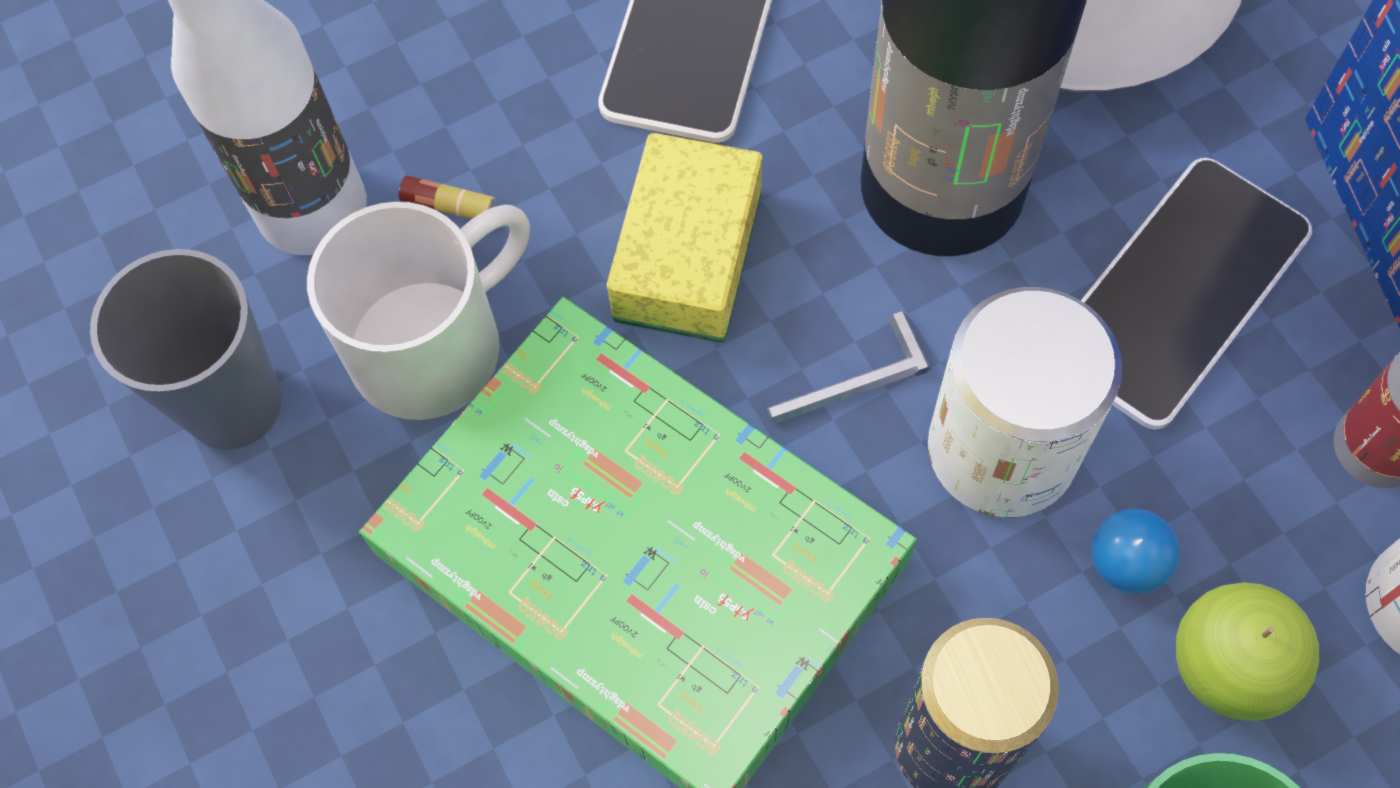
- How far does the hex key near (862, 381) lie from the point of view of this shot?
- Approx. 819 mm.
- what's the real distance the hex key near (862, 381) to the box near (640, 550)
- Approx. 147 mm.
- Please give distance of the can near (976, 706) from the ball near (1135, 551).
- Approx. 160 mm.
- what is distance between the surface at (747, 633) and the surface at (235, 116)
- Approx. 330 mm.
- Check whether the distance from the camera to the surface at (639, 672) exceeds 410 mm.
- Yes.
- Camera-to-can near (976, 706) range?
- Approx. 628 mm.
- What's the depth of the box near (640, 550) in this frame?
- Approx. 759 mm.
- What's the z-distance of the ball near (1135, 551) from the camera?
- Approx. 750 mm.
